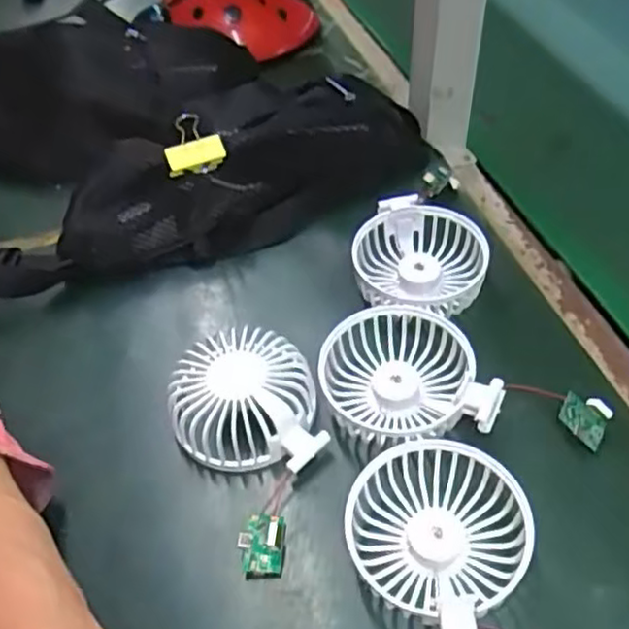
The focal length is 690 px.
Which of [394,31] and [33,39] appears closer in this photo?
[33,39]

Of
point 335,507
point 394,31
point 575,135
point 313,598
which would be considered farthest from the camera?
point 394,31

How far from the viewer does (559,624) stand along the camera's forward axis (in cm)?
32.9

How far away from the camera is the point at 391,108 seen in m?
0.532

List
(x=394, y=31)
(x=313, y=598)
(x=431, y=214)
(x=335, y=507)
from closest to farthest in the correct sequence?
(x=313, y=598)
(x=335, y=507)
(x=431, y=214)
(x=394, y=31)

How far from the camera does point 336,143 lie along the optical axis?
0.533 meters

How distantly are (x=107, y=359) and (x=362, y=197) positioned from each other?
220 mm

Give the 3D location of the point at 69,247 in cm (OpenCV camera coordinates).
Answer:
(-17.6, -4.8, 49.7)

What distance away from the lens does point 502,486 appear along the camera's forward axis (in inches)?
13.90

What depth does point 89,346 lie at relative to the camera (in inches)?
18.10

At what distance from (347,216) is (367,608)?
0.917 ft

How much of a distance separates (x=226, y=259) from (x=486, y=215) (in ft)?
0.655

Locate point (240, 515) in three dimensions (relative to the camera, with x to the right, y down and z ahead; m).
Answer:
(-0.041, 0.111, 0.379)

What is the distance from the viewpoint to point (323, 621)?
341 mm

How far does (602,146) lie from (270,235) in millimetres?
283

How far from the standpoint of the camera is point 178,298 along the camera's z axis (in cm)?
48.6

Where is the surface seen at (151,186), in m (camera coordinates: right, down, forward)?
(-0.117, -0.092, 0.500)

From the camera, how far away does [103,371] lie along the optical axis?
0.448 meters

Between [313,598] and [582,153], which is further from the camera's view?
[582,153]

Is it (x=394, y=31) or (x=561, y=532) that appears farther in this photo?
(x=394, y=31)

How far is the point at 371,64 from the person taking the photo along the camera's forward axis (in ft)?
2.180

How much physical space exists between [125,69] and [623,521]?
0.499 m

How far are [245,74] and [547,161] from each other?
274 mm
